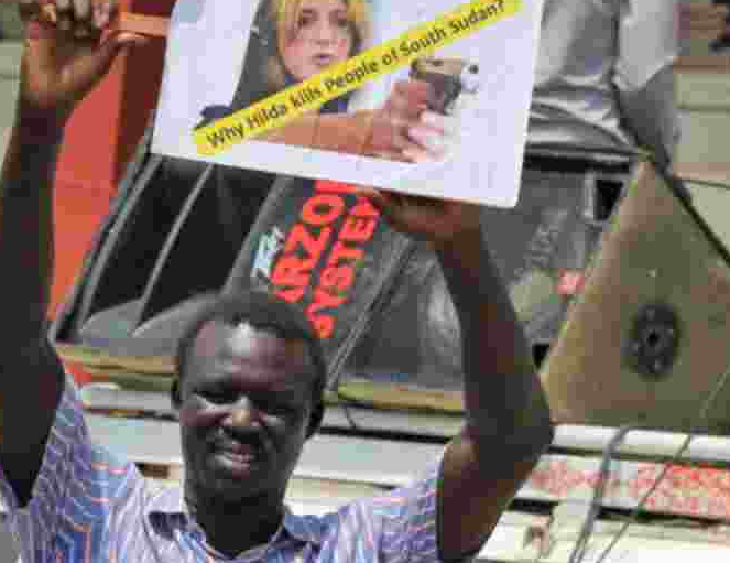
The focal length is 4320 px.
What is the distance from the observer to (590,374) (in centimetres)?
734

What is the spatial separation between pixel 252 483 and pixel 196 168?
3.47 meters

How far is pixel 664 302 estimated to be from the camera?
24.9 feet

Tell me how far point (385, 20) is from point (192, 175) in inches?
137

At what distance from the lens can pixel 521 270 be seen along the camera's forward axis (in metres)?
7.67

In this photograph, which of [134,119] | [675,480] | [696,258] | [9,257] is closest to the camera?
[9,257]

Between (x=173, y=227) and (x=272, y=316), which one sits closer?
(x=272, y=316)

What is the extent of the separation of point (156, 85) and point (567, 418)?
11.1 metres

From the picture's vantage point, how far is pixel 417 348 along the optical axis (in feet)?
24.8

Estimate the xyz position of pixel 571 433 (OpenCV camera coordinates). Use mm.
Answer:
(315, 231, 6564)

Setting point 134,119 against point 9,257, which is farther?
point 134,119

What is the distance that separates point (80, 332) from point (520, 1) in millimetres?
3136

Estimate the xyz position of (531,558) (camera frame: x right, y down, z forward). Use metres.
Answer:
(0.25, 0.41, 6.41)

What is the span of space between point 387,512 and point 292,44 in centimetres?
56

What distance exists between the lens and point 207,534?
195 inches

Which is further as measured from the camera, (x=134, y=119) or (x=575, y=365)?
(x=134, y=119)

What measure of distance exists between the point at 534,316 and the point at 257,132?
2.69 metres

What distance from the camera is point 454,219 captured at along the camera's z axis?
15.5ft

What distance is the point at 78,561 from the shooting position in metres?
4.96

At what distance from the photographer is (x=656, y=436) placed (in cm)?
638

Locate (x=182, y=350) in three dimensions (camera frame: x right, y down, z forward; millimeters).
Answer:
(-217, 82, 5127)

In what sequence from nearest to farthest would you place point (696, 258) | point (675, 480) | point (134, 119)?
point (675, 480), point (696, 258), point (134, 119)

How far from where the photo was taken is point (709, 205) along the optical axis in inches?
724
